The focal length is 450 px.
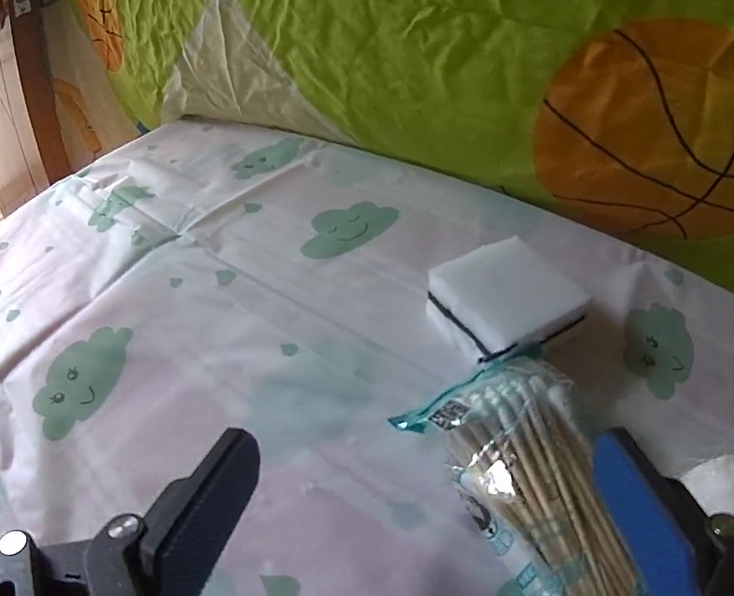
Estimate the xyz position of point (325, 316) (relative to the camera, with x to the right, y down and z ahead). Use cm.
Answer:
(-2.0, 0.9, 21.0)

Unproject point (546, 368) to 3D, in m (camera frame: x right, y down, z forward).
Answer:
(0.064, 0.025, 0.150)

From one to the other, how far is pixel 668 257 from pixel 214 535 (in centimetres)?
27.8

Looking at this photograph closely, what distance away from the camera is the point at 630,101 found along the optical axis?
0.578 ft

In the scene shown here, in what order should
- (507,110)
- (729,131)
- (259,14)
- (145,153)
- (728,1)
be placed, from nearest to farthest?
1. (728,1)
2. (729,131)
3. (507,110)
4. (259,14)
5. (145,153)

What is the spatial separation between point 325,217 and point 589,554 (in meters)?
0.231

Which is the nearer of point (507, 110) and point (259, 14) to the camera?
point (507, 110)

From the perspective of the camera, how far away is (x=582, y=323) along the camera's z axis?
0.635ft

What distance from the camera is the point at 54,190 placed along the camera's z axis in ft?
1.084

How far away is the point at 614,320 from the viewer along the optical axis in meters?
0.204

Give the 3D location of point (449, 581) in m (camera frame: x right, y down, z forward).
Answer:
(0.024, 0.091, 0.120)

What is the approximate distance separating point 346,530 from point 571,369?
0.393ft

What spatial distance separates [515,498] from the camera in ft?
0.385

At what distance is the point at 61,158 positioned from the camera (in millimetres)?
548

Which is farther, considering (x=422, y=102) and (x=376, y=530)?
(x=422, y=102)

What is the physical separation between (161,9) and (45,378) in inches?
12.82

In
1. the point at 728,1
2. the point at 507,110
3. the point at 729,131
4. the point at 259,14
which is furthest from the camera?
the point at 259,14

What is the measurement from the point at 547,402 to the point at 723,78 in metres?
0.172

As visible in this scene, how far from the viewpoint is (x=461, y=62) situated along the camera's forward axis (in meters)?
0.218

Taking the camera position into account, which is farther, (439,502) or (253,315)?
(253,315)

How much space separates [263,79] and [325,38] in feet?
0.253

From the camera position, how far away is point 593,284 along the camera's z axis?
22.3 centimetres

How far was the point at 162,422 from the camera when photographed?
0.167 m
